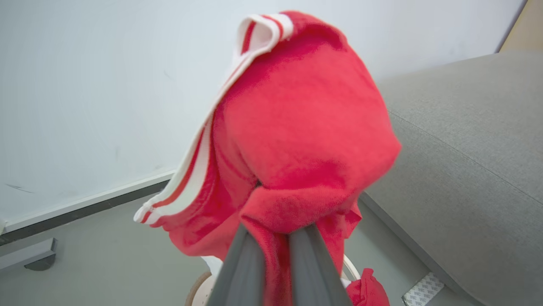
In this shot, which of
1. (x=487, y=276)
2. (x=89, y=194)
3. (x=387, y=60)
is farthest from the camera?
(x=387, y=60)

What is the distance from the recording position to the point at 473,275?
14.45 inches

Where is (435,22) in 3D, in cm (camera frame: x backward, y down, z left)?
(-80.7, -57.5, -67.3)

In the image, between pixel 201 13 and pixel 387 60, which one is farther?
pixel 387 60

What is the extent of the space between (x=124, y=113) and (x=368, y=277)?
68.7cm

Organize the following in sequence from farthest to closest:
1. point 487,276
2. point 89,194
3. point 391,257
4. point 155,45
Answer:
1. point 89,194
2. point 391,257
3. point 155,45
4. point 487,276

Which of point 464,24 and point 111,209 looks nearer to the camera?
point 111,209

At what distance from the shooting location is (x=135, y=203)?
0.690 m

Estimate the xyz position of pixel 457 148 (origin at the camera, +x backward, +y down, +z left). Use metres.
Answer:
(-0.370, -0.026, -0.344)

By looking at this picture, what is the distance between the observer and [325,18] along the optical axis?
0.600 metres

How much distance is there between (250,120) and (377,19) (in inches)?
33.96

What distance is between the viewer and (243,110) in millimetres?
91

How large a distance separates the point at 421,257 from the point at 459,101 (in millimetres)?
373

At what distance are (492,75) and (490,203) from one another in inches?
16.58

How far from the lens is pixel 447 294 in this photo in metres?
0.478

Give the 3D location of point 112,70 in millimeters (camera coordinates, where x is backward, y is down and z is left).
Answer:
(-479, -220, 384)

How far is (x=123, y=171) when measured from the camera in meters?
0.645

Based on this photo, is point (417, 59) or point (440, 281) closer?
point (440, 281)

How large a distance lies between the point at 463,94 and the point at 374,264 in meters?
0.465

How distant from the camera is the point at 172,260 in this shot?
1.812ft

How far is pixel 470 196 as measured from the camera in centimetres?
34.5

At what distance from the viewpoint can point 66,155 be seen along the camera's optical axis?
1.784ft

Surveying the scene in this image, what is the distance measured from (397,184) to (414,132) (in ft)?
0.399
